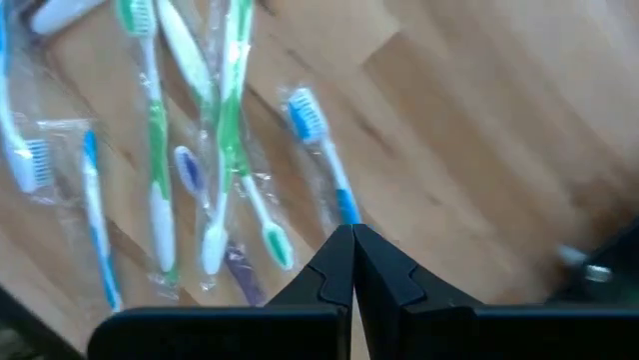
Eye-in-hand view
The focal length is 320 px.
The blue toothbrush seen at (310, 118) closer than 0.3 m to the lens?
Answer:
yes
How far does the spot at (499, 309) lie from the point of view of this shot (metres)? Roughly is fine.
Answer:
0.04 m
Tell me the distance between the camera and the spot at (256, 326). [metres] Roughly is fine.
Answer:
0.03 m
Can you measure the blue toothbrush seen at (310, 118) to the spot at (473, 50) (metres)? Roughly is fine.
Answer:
0.11 m
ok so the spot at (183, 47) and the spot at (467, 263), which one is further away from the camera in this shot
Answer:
the spot at (467, 263)
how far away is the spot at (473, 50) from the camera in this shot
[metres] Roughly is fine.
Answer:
0.19 m
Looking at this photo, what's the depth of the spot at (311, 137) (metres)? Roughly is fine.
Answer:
0.20 m
